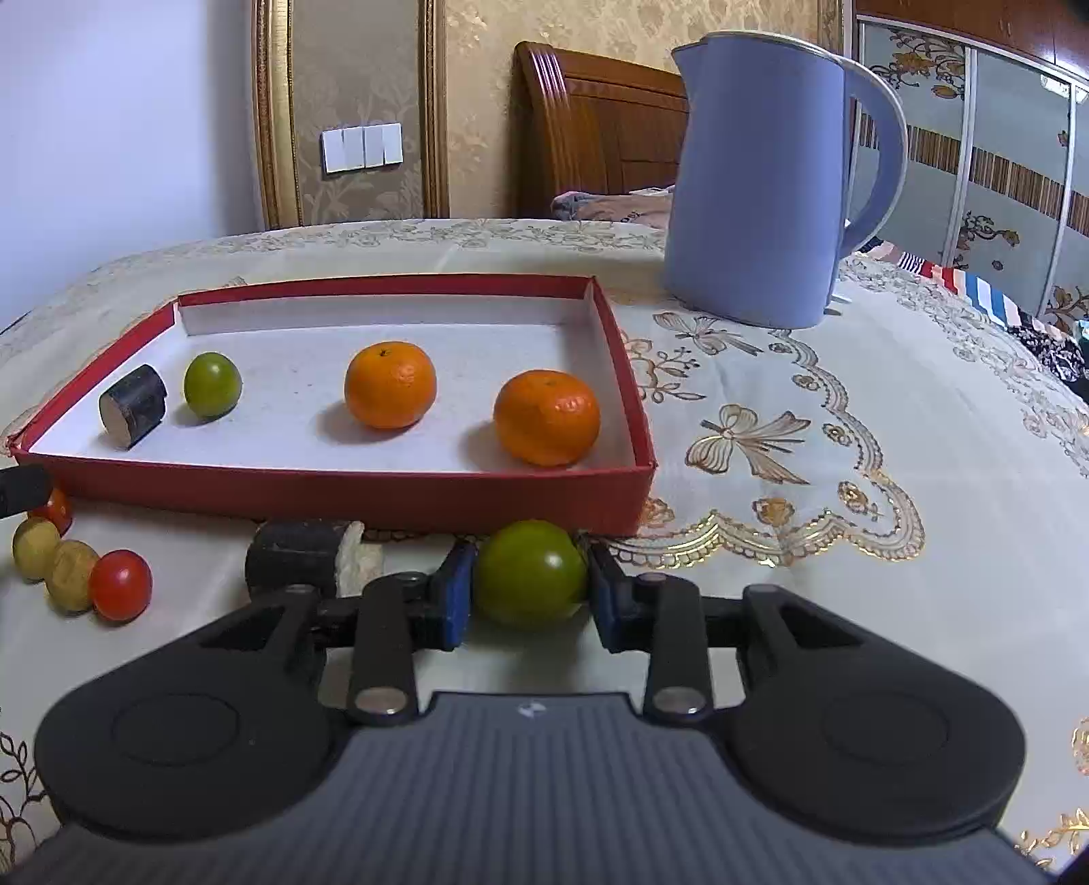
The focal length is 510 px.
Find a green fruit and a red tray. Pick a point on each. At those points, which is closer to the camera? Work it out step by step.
Green fruit: at (531, 572), depth ≈ 12.1 cm
Red tray: at (289, 453), depth ≈ 21.8 cm
Compare the depths: 12.1 < 21.8
Closer: green fruit
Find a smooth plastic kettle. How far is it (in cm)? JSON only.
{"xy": [757, 241], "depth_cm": 33.0}
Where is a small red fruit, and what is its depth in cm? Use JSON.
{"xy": [119, 582], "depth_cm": 13.0}
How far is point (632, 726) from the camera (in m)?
0.05
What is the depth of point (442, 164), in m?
1.00
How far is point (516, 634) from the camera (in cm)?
14.9
